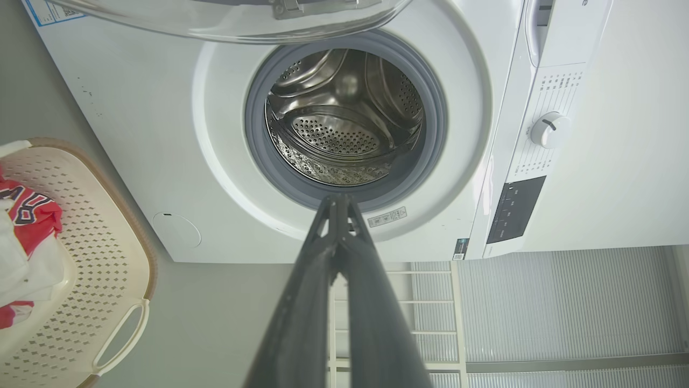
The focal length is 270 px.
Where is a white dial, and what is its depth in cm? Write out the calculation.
Position in the image: (551, 130)
Endpoints: (543, 146), (559, 113)
Apparent size = sqrt((559 - 543)**2 + (146 - 113)**2) = 37 px
True size ~ 5.6 cm
Depth = focal length * true size / apparent size = 270 * 5.6 / 37 = 40.9 cm
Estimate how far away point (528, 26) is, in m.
0.35
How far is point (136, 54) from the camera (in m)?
0.39
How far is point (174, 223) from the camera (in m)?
0.58
